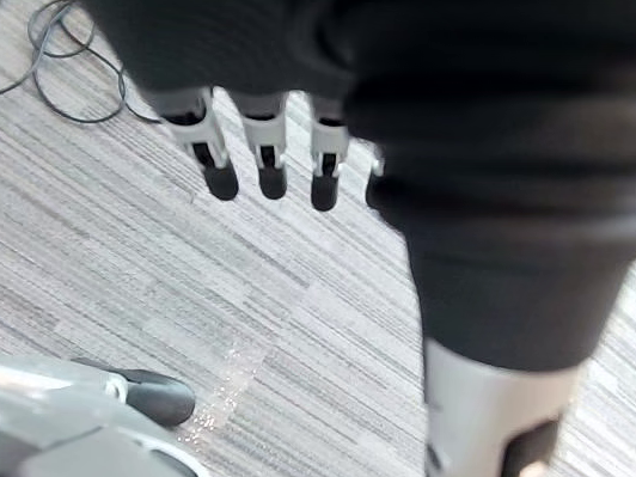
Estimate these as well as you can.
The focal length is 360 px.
Q: what depth is the point at 271,365 at
A: Looking through the camera, the point at 271,365 is about 56.6 cm away.
Q: What depth does the camera see the point at 305,395 at?
A: The distance from the camera to the point at 305,395 is 57.0 cm.
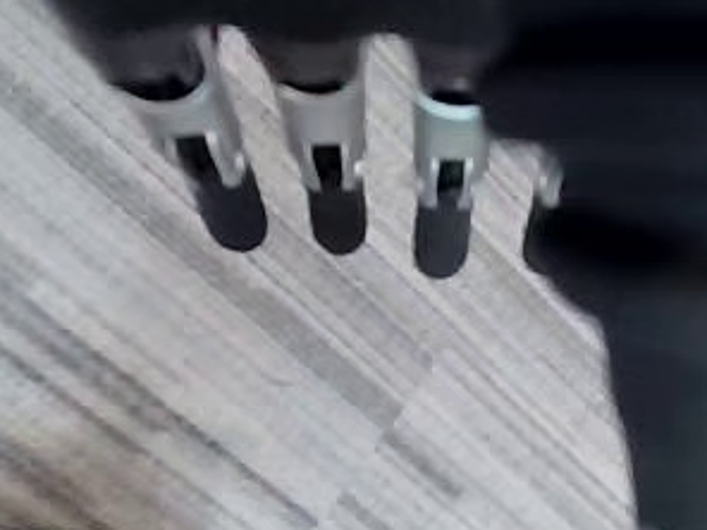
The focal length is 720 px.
Q: what depth is the point at 686,335 at
A: Looking through the camera, the point at 686,335 is about 5.8 cm away.
Q: What depth does the camera see the point at 505,340 at?
A: The distance from the camera to the point at 505,340 is 66.5 cm.
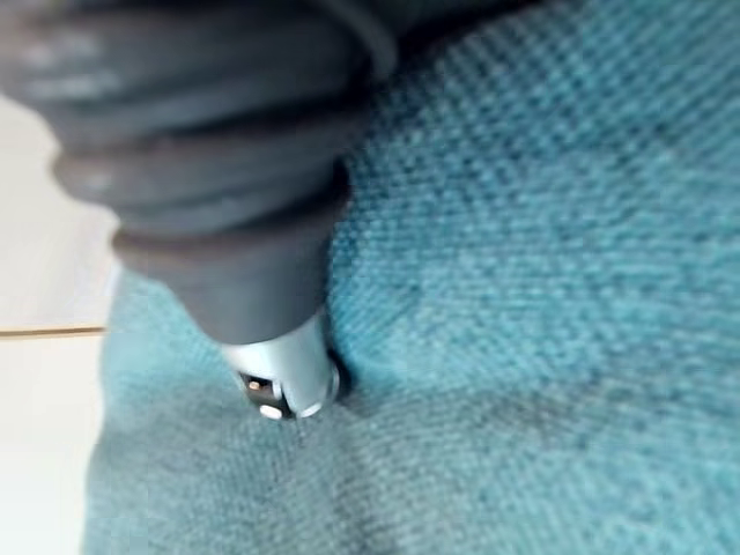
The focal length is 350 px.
Q: what depth is the point at 502,377 at
A: Looking through the camera, the point at 502,377 is about 7.8 cm away.
Q: What depth does the camera see the point at 339,479 at?
A: The distance from the camera to the point at 339,479 is 9.3 cm.
